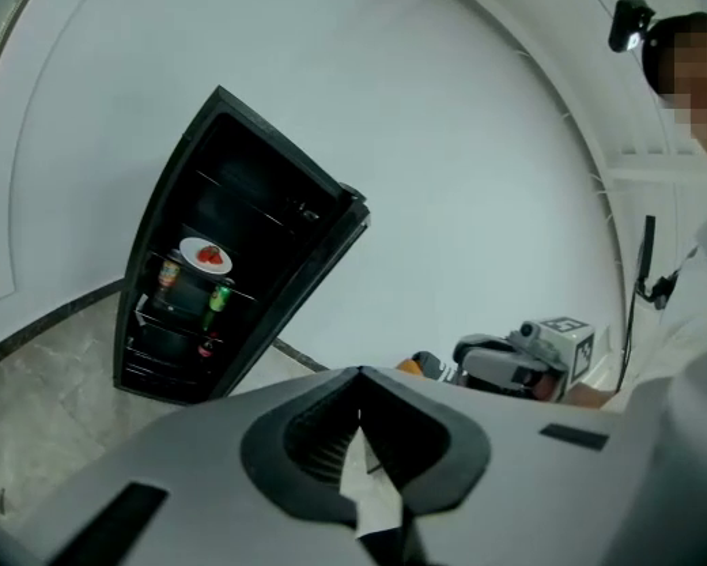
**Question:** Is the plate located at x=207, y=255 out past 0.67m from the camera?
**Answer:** Nope

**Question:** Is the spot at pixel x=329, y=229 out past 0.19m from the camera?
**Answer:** Yep

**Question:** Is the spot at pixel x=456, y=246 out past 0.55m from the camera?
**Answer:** Yep

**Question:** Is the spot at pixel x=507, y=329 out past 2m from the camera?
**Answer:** Nope

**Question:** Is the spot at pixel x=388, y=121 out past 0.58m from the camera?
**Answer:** Yep

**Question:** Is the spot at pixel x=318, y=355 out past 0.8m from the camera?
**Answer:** Yep

